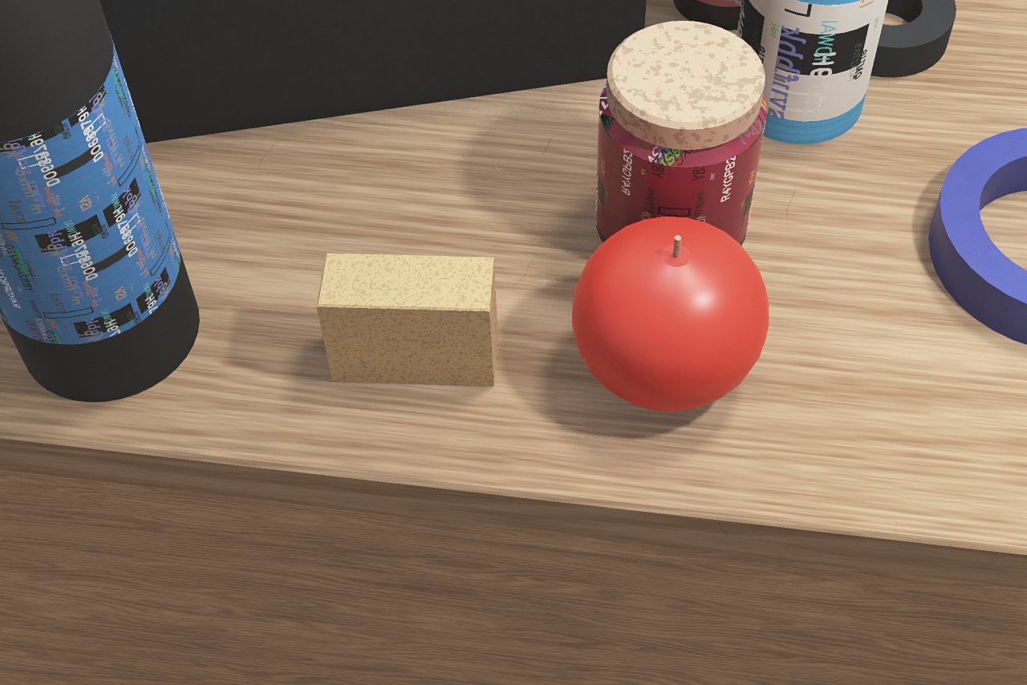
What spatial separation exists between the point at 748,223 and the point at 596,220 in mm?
70

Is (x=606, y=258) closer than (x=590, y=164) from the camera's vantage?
Yes

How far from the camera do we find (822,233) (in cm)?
63.6

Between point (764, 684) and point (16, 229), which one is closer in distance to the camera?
point (16, 229)

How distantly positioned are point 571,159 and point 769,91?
0.10m

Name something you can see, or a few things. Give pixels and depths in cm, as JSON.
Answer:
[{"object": "box", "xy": [409, 318], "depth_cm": 55.6}]

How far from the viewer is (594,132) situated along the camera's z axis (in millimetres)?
677

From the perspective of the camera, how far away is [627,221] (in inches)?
23.56

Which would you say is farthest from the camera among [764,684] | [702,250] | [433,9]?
[764,684]

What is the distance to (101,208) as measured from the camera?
20.18 inches

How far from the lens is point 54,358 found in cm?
56.8

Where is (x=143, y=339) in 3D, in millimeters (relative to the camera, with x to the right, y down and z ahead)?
(-148, -1, 572)

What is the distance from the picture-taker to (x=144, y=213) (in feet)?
1.76

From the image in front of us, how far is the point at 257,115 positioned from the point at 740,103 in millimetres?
245

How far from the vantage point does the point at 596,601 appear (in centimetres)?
141.9

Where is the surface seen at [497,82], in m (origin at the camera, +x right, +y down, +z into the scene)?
(-0.008, -0.125, 0.689)

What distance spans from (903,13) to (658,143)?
9.06 inches

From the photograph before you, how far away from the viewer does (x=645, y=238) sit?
21.48 inches
